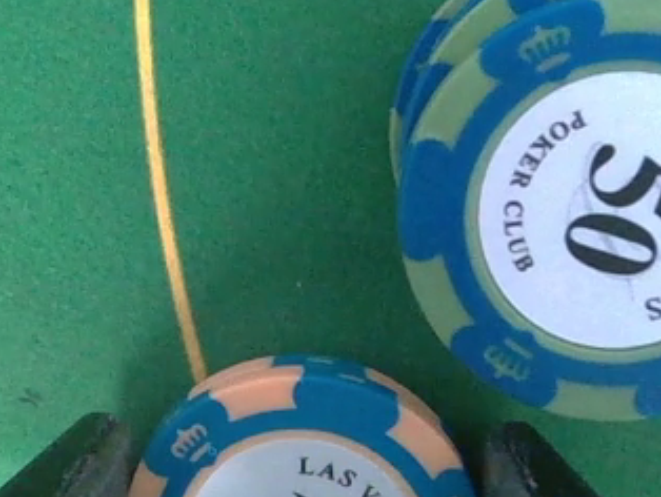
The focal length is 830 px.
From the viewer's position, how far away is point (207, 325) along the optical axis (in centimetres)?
9.7

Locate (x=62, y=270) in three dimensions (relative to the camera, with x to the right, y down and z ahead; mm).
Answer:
(-31, 2, 96)

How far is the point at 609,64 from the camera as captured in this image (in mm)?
71

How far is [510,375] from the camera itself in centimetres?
7.9

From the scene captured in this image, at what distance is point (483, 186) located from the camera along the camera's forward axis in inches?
2.94

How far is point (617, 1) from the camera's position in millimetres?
70

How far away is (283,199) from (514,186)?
28mm

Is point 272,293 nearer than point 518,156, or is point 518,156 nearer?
point 518,156

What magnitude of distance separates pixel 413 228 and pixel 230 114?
0.027 metres

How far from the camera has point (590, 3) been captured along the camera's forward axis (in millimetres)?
70

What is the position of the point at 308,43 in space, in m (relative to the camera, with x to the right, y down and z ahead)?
(-0.002, -0.022, 0.088)

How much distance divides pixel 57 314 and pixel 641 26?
7.0cm

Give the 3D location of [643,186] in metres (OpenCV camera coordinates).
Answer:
(0.028, -0.006, 0.074)

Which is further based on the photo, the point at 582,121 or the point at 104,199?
the point at 104,199

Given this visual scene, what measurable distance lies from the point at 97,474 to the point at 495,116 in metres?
0.051

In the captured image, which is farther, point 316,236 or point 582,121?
point 316,236

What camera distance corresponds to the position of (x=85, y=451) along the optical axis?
81 mm

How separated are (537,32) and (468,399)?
45 millimetres

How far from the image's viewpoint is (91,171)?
0.092 m

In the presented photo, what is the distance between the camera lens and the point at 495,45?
0.071 m
